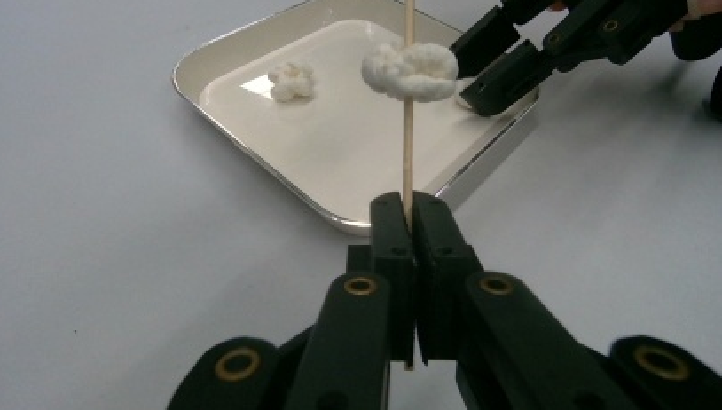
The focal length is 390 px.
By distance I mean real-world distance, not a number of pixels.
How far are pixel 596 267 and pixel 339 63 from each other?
0.567ft

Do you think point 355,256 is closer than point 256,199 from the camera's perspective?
Yes

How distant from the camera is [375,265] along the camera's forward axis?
0.076 meters

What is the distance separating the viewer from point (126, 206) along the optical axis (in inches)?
6.42

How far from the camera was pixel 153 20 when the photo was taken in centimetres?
25.1

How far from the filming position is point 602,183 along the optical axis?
188 mm

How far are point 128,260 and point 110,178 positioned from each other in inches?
1.81

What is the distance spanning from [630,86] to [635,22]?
0.109 metres

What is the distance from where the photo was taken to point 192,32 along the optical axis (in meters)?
0.244

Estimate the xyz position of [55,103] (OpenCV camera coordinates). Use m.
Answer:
(-0.158, -0.052, 0.198)

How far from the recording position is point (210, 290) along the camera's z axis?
14.3 cm

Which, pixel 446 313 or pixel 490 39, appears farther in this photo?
pixel 490 39

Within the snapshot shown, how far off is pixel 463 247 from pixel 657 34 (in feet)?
0.493

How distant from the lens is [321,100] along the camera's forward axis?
0.209 meters

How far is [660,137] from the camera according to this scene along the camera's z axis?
21.1 centimetres

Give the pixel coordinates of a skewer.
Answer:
(408, 123)

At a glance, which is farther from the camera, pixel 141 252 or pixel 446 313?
pixel 141 252

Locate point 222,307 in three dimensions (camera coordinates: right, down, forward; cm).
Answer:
(-5.0, 3.7, 14.0)
